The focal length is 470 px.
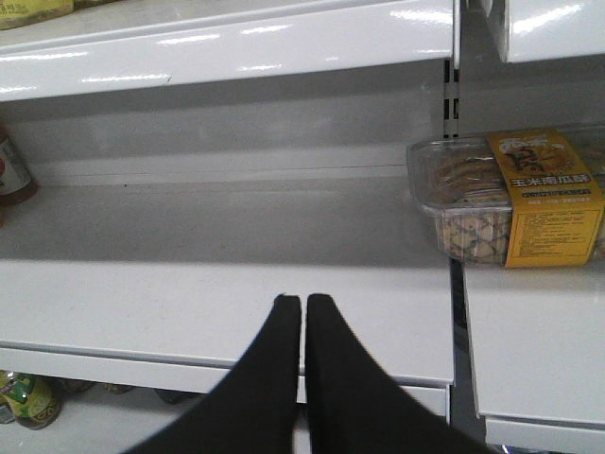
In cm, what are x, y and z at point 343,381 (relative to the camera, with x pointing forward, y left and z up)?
(7.7, -0.6, -2.8)

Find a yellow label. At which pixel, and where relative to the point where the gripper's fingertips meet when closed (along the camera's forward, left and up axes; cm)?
(550, 222), offset (29.5, -21.7, 2.1)

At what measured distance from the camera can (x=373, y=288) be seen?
0.485m

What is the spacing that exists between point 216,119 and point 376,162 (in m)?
0.243

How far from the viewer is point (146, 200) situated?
749 mm

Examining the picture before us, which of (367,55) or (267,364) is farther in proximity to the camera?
(367,55)

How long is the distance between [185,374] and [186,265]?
0.160 m

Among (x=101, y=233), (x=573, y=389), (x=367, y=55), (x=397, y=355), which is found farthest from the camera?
(x=101, y=233)

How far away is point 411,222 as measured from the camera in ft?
1.874

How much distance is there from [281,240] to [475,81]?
0.305 meters

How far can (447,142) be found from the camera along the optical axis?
540 millimetres

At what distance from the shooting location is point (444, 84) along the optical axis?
57.9 centimetres

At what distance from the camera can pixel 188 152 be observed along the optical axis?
2.413 ft

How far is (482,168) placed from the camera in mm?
474

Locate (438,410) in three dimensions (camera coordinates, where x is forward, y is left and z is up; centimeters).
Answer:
(38.3, -10.8, -16.1)

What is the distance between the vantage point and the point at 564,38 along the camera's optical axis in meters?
0.189

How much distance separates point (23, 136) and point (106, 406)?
483 millimetres

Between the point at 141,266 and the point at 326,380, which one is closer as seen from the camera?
the point at 326,380
